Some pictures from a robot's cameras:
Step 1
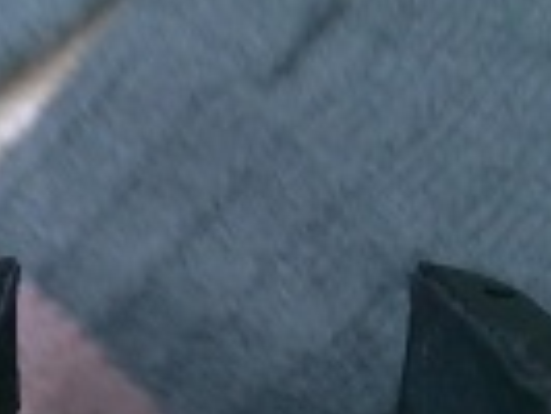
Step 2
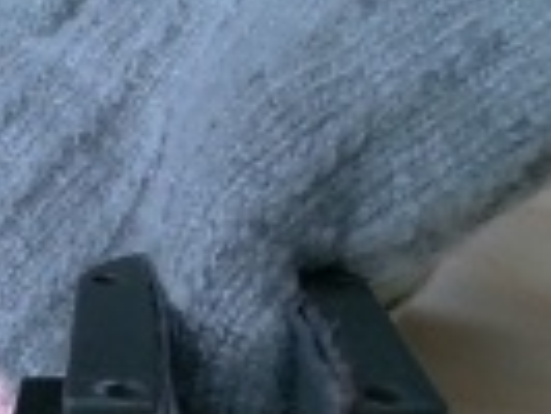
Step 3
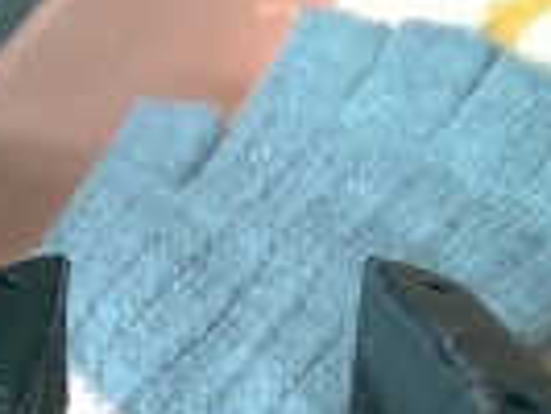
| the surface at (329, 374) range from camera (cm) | 14.9 |
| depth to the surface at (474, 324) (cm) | 8.9 |
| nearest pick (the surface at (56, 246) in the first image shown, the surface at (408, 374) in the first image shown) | surface at (408, 374) in the first image shown |
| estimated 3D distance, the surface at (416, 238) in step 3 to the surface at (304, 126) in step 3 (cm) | 4.0 |
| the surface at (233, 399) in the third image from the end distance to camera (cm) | 11.2 |
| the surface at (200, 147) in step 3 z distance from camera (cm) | 19.4 |
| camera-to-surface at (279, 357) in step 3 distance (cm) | 15.6 |
